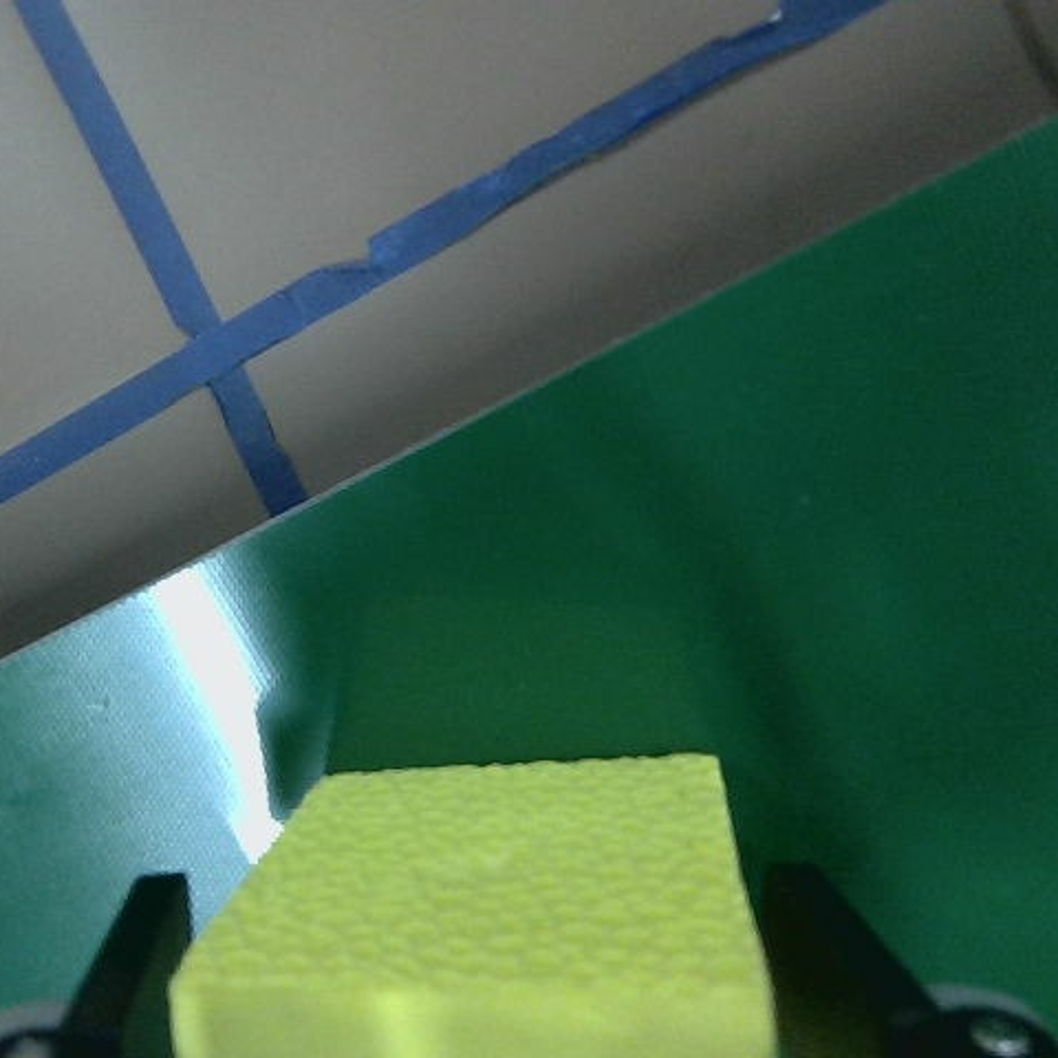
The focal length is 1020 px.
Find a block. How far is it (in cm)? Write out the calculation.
Location: (492, 904)
Opposite edges: (230, 905), (750, 905)
Size in pixels = 750 − 230 = 520 px
Actual size ≈ 6.1 cm
Depth = focal length × actual size ÷ size in pixels = 1020 × 6.1 ÷ 520 = 12.0 cm
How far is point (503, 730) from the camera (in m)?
0.15
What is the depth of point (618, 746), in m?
0.15
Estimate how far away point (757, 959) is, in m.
0.10
